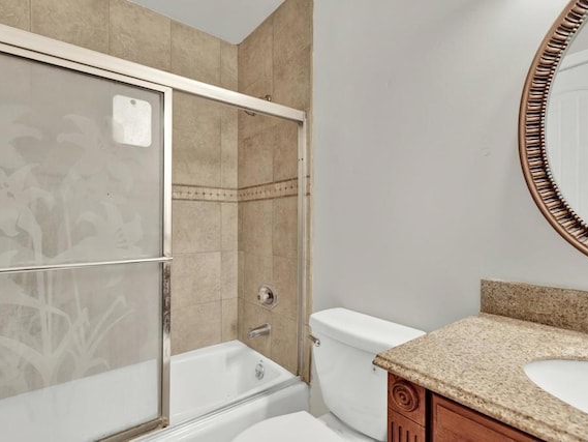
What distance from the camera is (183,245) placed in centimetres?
200

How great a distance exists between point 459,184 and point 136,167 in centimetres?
115

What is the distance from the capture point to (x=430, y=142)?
114 centimetres

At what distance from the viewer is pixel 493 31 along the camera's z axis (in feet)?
3.24

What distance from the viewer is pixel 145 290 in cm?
122

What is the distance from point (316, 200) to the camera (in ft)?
5.29

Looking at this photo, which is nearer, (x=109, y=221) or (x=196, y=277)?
(x=109, y=221)

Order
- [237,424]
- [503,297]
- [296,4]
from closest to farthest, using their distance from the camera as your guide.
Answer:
[503,297]
[237,424]
[296,4]

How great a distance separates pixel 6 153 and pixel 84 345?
697 mm

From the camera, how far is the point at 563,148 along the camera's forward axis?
863 mm

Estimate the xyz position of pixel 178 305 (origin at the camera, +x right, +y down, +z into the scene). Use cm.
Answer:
(-74, 54, 198)

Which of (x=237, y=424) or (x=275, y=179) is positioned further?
(x=275, y=179)

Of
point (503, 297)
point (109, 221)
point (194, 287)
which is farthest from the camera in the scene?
point (194, 287)

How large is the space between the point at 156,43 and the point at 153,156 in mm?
1112

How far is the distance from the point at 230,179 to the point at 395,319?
4.75ft

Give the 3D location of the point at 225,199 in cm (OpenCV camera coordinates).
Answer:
(-48, -15, 219)

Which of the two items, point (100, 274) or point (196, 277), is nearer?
point (100, 274)

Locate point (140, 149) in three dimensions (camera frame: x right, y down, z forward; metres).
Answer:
(-0.59, -0.27, 1.18)

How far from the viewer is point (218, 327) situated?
2160mm

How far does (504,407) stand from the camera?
0.49 m

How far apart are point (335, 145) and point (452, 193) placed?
0.61 meters

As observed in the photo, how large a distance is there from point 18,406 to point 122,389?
316 mm

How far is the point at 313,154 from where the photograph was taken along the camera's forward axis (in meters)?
1.64
